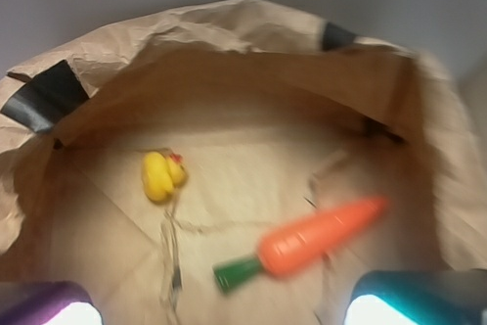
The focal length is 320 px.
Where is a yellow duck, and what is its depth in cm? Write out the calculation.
Location: (164, 174)
Edges: (142, 177), (186, 177)
Apparent size = 186 − 142 = 44 px
Physical size ≈ 3.0 cm
Depth = focal length × physical size / apparent size = 320 × 3.0 / 44 = 21.8 cm
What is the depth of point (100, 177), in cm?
23.6
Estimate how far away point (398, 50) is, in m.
0.136
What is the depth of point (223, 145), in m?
0.242
